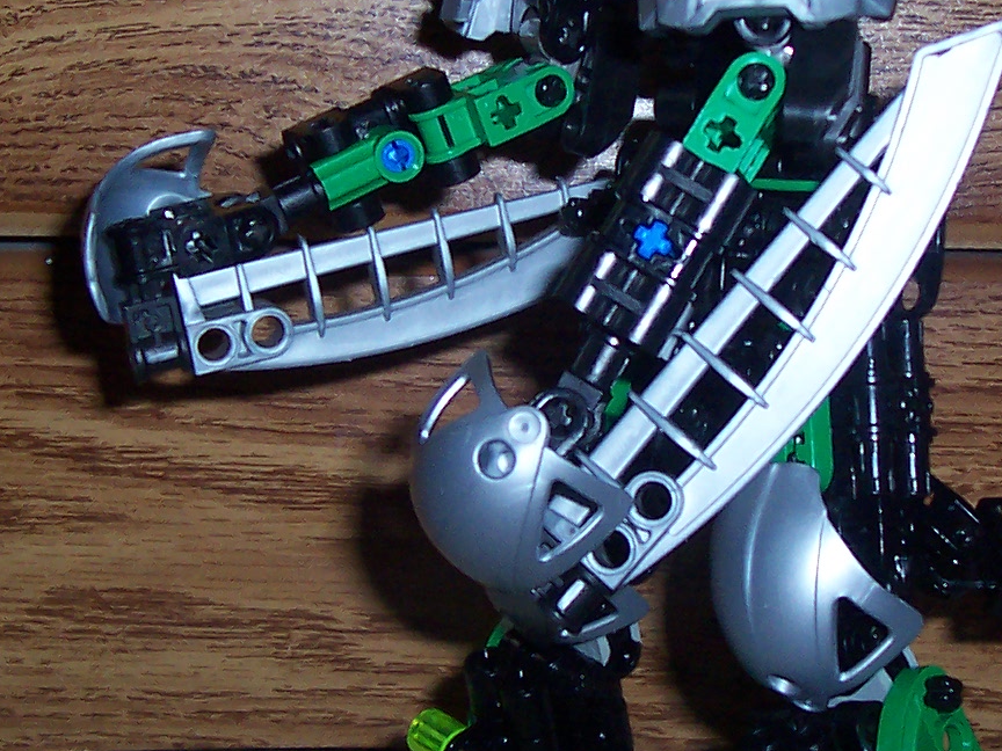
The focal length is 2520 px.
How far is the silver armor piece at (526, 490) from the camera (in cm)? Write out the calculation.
Endpoints: (424, 413), (634, 623)
Actual size ≈ 3.8 cm
Apparent size = √((634 − 424)² + (623 − 413)²) = 297 px
Distance = focal length × actual size / apparent size = 2520 × 3.8 / 297 = 32.2 cm
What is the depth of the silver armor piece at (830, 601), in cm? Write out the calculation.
Endpoints: (734, 498), (881, 697)
Actual size ≈ 3.3 cm
Apparent size = √((881 − 734)² + (697 − 498)²) = 247 px
Distance = focal length × actual size / apparent size = 2520 × 3.3 / 247 = 33.7 cm
